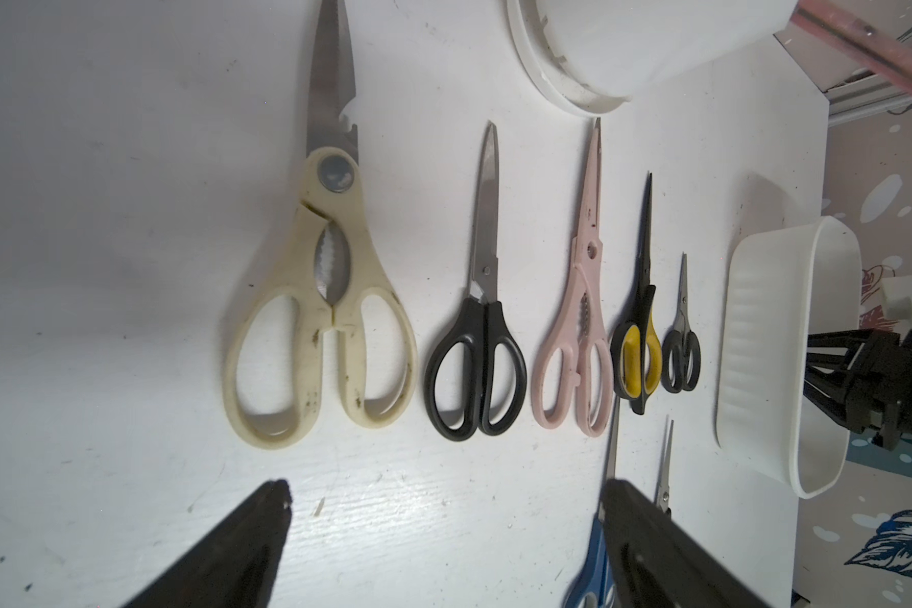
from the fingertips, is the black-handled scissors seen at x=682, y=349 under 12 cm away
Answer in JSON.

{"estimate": false}

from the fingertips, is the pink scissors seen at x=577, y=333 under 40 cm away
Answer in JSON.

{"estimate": true}

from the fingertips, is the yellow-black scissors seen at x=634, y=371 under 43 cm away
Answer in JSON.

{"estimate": true}

